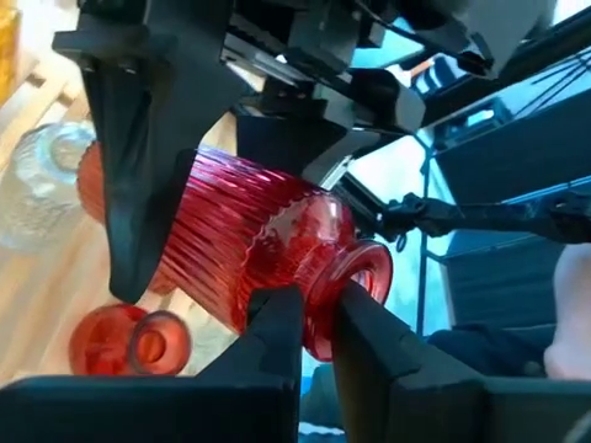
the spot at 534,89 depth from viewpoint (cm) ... 324
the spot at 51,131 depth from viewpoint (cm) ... 21
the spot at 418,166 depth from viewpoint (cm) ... 321
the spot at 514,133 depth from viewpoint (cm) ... 298
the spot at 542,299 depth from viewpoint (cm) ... 243
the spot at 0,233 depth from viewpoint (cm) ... 28
